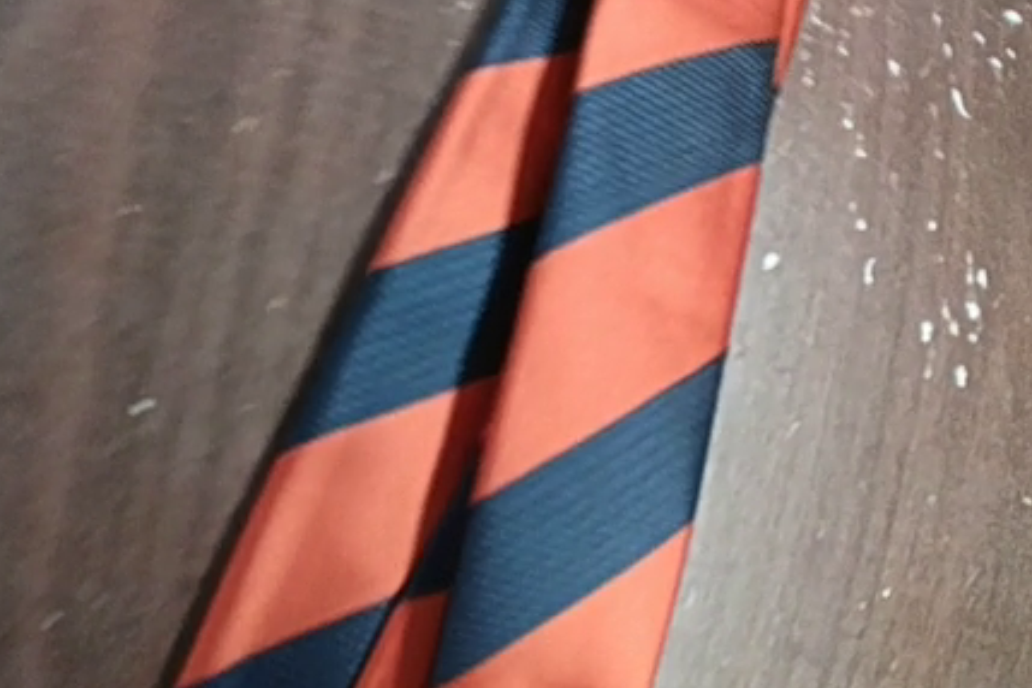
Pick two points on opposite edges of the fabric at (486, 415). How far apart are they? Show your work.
Actual size ≈ 5.6 cm
Edge pixels: (315, 373), (700, 469)
Size in the image = √((700 − 315)² + (469 − 373)²) = 397 px
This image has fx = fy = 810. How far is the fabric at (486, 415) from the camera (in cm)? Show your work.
Depth = focal length × actual size ÷ size in the image = 810 × 5.6 ÷ 397 = 11.4 cm
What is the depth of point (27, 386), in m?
0.101
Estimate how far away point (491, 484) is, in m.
0.105
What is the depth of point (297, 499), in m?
0.106
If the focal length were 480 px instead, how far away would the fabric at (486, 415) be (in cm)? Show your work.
Depth = focal length × actual size ÷ size in the image = 480 × 5.6 ÷ 397 = 6.8 cm
